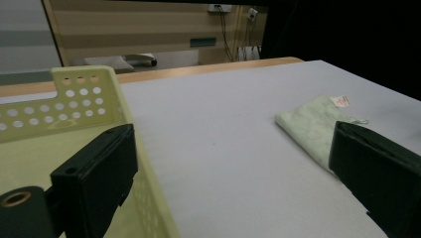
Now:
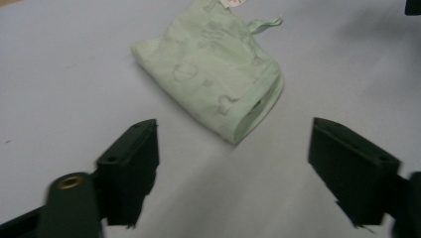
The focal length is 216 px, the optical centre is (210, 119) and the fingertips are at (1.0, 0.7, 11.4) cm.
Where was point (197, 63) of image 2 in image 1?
[319, 132]
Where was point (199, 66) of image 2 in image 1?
[320, 134]
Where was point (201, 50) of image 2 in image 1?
[318, 125]
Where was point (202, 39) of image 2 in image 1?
[319, 120]
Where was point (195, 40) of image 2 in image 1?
[315, 119]
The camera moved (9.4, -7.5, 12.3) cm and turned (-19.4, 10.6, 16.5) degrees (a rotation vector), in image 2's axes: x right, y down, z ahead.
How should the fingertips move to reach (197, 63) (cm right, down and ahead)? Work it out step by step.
Same point in image 1: (319, 132)
Lens distortion: small
Corrected for the turn = (319, 132) rotated by (19.4, -10.6, -16.5) degrees = (266, 34)
Disparity in x = 266 - 197 = 69 px
Pixels from centre = 266 - 210 = 56 px
Depth = (focal length · move right - pixels from centre · move ahead) / disparity = (216 · 9.4 - 56 · 12.3) / 69 = (2030.4 - 688.8) / 69 = 1341.6 / 69 = 19.4 cm
Right of the camera = (x - centre x) · depth / focal length = (197 - 210) · 19.4 / 216 = -1.2 cm
Down from the camera = (y - centre y) · depth / focal length = (63 - 119) · 19.4 / 216 = -5.0 cm
Offset = (right, down, depth) - fingertips = (-1.2, -5.0, 19.4) - (1.0, 0.7, 11.4) = (-2.2, -5.7, 8.0) cm
Between the fingers? no
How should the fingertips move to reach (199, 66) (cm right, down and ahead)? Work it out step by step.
Same point in image 1: (320, 134)
Lens distortion: small
Corrected for the turn = (320, 134) rotated by (19.4, -10.6, -16.5) degrees = (268, 35)
Disparity in x = 268 - 199 = 69 px
Pixels from centre = 268 - 210 = 58 px
Depth = (focal length · move right - pixels from centre · move ahead) / disparity = (216 · 9.4 - 58 · 12.3) / 69 = (2030.4 - 713.4) / 69 = 1317 / 69 = 19.1 cm
Right of the camera = (x - centre x) · depth / focal length = (199 - 210) · 19.1 / 216 = -1.0 cm
Down from the camera = (y - centre y) · depth / focal length = (66 - 119) · 19.1 / 216 = -4.7 cm
Offset = (right, down, depth) - fingertips = (-1.0, -4.7, 19.1) - (1.0, 0.7, 11.4) = (-2.0, -5.4, 7.7) cm
Between the fingers? no
